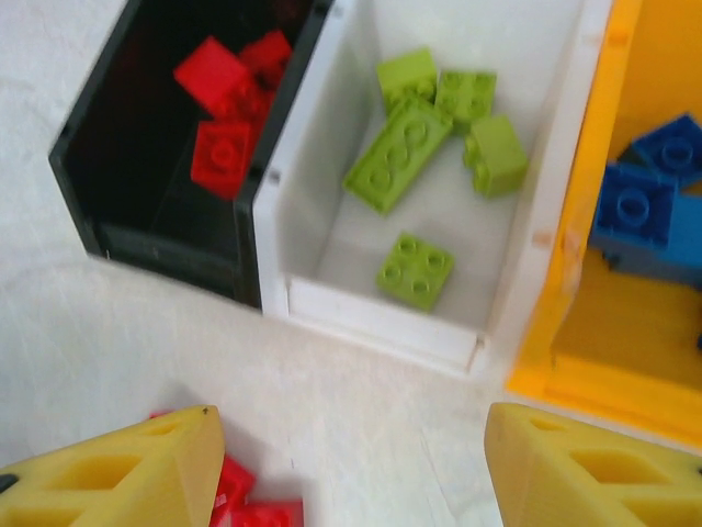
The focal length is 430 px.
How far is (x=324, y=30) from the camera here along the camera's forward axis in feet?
0.67

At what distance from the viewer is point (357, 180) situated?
251 millimetres

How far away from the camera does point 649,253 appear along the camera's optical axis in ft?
0.58

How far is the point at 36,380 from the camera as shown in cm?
27.7

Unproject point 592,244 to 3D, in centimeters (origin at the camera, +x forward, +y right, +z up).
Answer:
(18.3, 10.5, 0.9)

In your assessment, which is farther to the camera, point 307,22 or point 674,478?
point 307,22

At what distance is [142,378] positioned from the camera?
0.859 ft

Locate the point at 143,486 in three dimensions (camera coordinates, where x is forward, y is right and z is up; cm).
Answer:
(6.1, -2.9, -3.1)

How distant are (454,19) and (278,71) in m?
0.11

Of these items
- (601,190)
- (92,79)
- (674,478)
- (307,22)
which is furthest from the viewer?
(92,79)

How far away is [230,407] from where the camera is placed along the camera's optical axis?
0.806 ft

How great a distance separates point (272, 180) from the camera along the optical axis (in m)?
0.19

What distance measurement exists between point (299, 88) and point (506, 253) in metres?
0.13

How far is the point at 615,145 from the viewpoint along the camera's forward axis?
228mm

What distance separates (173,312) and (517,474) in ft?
0.78

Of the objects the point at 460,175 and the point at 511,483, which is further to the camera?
the point at 460,175

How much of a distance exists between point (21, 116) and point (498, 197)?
370 mm

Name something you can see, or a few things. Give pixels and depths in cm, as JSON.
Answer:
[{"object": "orange-yellow bin", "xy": [570, 363], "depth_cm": 17.2}, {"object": "white bin", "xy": [439, 331], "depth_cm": 19.0}]
